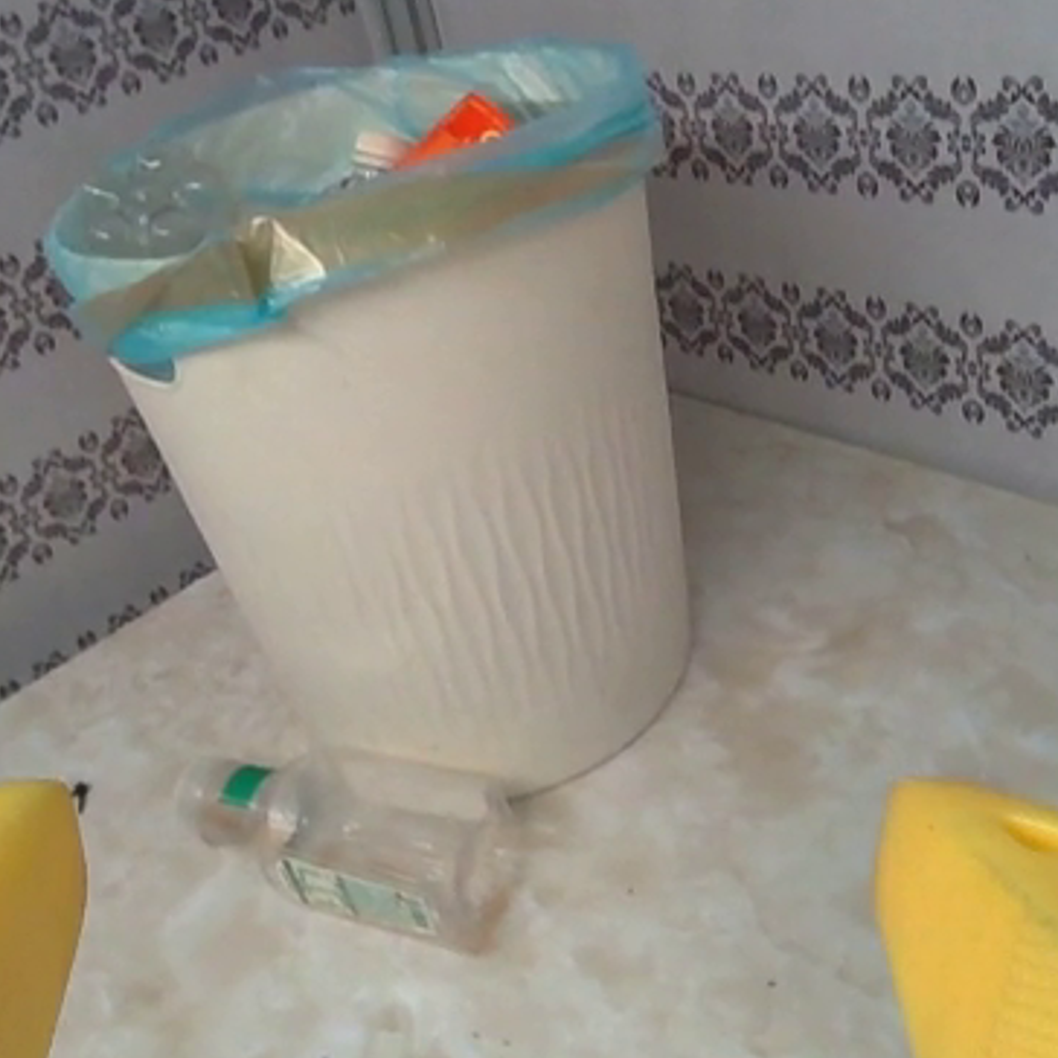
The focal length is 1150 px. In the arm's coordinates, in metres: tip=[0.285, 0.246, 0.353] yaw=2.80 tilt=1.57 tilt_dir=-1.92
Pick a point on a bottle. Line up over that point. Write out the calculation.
Bottle: pixel (373, 841)
Where the gripper would land: below the picture
Offset right in the picture ≈ -0.112 m
Offset up in the picture ≈ 0.292 m
Picture right, in the arm's axes = (cos(yaw), sin(yaw)) = (cos(2.80), sin(2.80)) = (-0.942, 0.335)
Picture up, in the arm's axes = (-sin(yaw), cos(yaw)) = (-0.335, -0.942)
Move = offset right × picture right + offset up × picture up = -0.112 × (-0.942, 0.335) + 0.292 × (-0.335, -0.942) = (0.008, -0.313) m
Target = tip + move = (0.285, 0.246) + (0.008, -0.313) = (0.293, -0.067) m
Distance to move = √(0.008² + (-0.313)²) = 0.313 m
Lined up before moving (within 0.02 m)? 0.313 ≥ 0.02, so no
